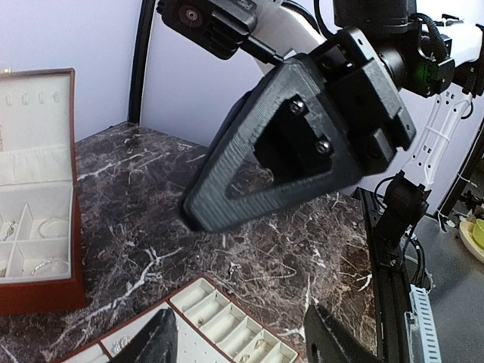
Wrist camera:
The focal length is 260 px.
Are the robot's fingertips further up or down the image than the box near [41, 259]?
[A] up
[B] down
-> B
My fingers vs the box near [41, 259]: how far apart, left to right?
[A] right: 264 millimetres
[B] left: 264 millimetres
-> B
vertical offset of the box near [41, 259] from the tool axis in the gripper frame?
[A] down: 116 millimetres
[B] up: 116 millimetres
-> A
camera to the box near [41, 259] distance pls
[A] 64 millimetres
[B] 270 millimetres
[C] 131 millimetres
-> B
